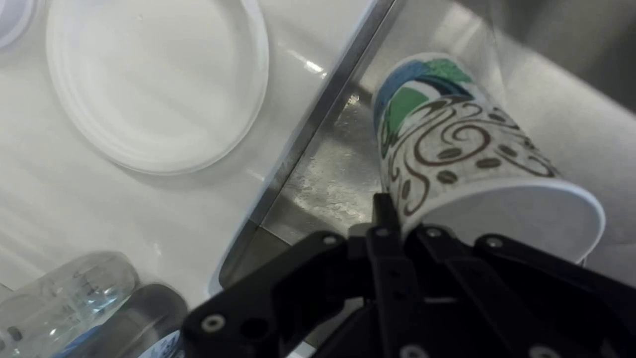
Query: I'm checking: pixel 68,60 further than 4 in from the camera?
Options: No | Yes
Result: Yes
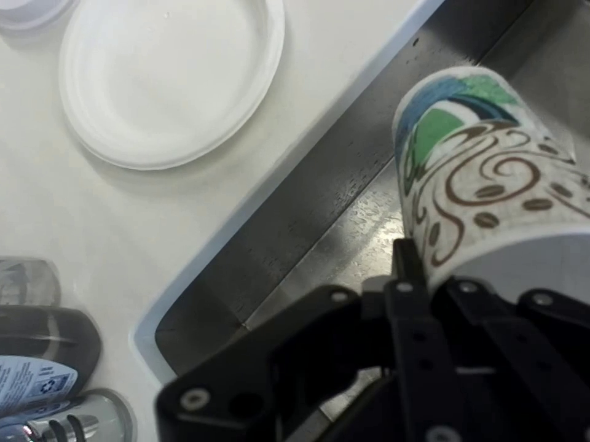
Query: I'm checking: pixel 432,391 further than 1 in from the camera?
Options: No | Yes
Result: Yes
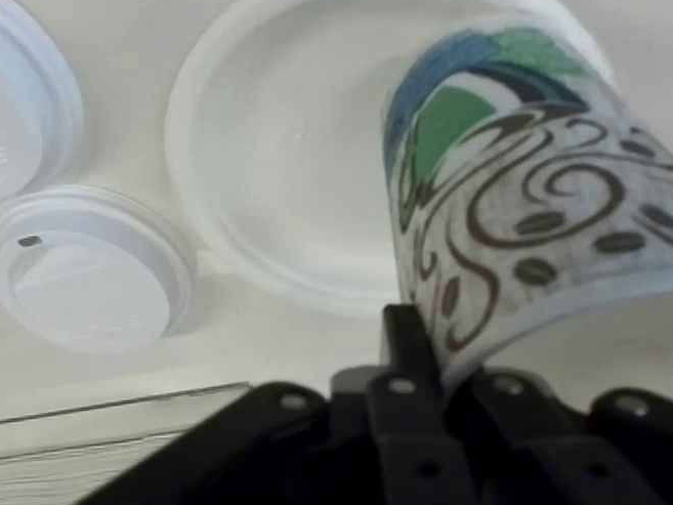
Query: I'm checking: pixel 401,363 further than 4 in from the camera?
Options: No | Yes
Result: Yes
